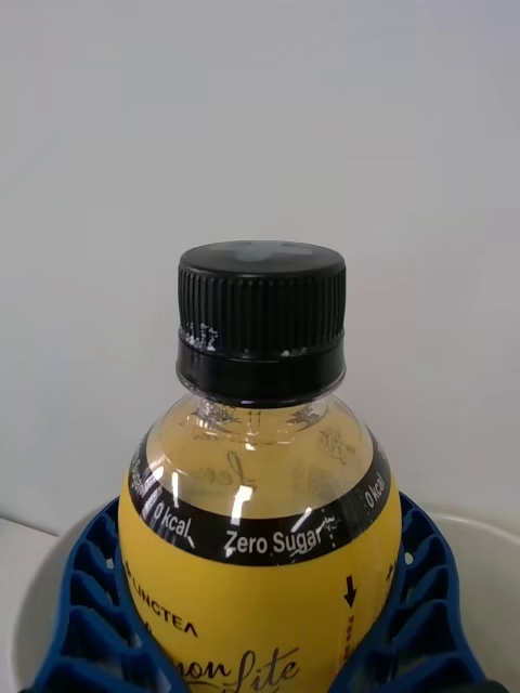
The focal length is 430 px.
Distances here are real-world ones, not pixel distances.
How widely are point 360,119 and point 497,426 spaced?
213 millimetres

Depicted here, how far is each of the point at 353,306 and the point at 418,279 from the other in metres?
0.045

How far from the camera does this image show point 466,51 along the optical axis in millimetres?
220

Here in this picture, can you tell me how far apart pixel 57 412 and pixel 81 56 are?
32.1 cm

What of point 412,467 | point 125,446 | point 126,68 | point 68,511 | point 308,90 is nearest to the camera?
point 308,90

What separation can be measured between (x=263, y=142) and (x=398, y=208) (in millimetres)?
95

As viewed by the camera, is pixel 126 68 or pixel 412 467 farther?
pixel 412 467

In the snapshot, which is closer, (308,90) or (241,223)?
(308,90)

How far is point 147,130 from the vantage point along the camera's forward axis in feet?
0.955

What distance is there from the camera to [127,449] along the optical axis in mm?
436

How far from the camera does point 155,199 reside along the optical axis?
0.312 metres

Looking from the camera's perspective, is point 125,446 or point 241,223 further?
point 125,446

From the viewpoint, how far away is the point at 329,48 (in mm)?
238

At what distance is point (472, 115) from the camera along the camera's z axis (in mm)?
230

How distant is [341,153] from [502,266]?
0.117m

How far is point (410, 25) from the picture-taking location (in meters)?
0.223

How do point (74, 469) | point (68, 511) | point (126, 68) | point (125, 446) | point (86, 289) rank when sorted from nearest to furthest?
point (126, 68), point (86, 289), point (125, 446), point (74, 469), point (68, 511)

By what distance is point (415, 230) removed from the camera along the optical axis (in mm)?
259

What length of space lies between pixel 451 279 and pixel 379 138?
9.5 cm

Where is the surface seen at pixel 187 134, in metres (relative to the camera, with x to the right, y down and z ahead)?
(-0.045, -0.144, 0.284)

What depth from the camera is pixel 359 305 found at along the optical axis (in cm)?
28.6

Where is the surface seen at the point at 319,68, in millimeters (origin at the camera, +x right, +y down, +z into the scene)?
(37, -163, 244)

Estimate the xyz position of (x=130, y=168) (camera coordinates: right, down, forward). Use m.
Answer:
(-0.091, -0.132, 0.308)
